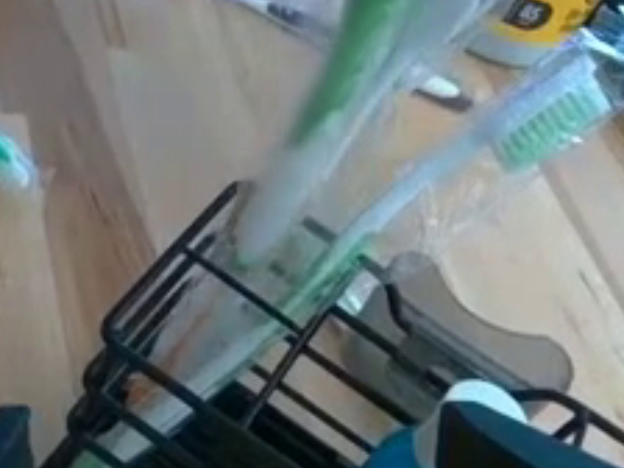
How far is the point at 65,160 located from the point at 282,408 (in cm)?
13.7

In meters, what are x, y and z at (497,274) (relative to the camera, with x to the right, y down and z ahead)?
(0.081, 0.019, 0.424)

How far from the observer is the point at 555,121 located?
22.8cm

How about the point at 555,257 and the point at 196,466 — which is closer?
the point at 196,466

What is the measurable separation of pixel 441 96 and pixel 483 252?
0.333 feet

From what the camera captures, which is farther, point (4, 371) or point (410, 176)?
point (4, 371)

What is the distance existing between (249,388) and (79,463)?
0.264 ft

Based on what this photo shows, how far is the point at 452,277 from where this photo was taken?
0.412 m

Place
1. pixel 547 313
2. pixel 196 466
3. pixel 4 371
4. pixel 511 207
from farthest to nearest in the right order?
1. pixel 511 207
2. pixel 547 313
3. pixel 4 371
4. pixel 196 466

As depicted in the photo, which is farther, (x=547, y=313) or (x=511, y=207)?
(x=511, y=207)

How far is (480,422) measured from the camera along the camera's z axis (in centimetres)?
10.1

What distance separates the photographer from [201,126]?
411 mm

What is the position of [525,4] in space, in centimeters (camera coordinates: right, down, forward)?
(11.0, -12.2, 51.1)

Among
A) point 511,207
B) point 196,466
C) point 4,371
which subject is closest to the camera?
point 196,466

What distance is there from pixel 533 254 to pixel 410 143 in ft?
0.262

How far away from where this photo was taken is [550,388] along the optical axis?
247 mm

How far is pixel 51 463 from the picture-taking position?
0.265 metres

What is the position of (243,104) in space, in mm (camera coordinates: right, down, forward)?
(-34, -61, 432)

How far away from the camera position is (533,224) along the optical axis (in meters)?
0.458

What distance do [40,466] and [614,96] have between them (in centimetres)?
19.6

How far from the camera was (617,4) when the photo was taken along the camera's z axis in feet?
1.952

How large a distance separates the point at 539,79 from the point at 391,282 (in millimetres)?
64

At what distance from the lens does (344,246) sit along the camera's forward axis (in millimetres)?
240
